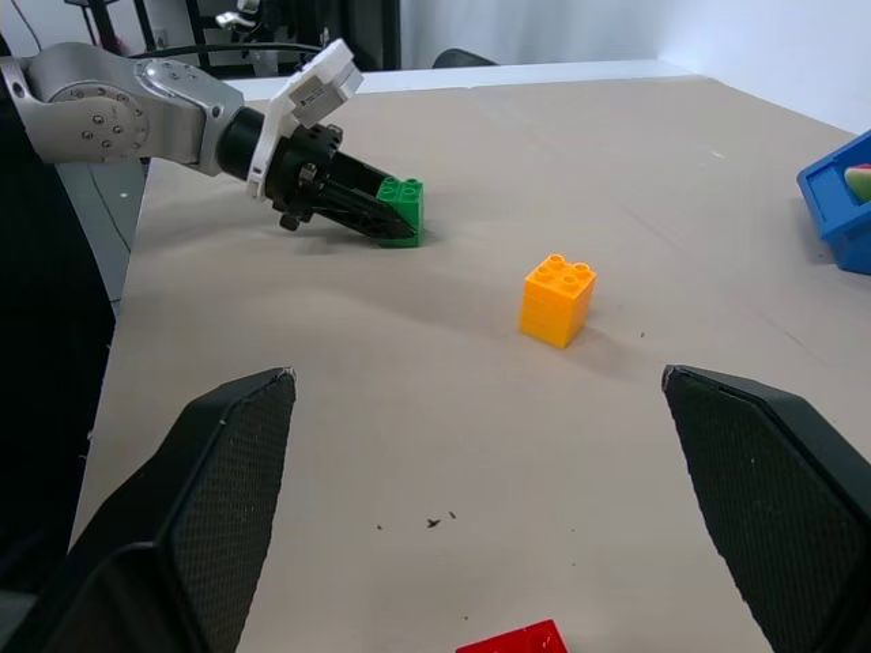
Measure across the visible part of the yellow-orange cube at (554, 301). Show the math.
True span ≈ 4.9 cm
Endpoints: (540, 340), (569, 261)
Span in the image = √((569 - 540)² + (340 - 261)²) = 84 px
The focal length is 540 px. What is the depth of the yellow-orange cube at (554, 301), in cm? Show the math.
Distance from the camera = focal length × true span / span in the image = 540 × 4.9 / 84 = 31.5 cm
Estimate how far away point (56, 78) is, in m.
0.310
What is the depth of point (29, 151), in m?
0.344
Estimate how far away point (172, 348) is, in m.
0.307
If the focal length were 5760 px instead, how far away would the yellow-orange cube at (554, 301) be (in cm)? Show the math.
Distance from the camera = focal length × true span / span in the image = 5760 × 4.9 / 84 = 336.0 cm
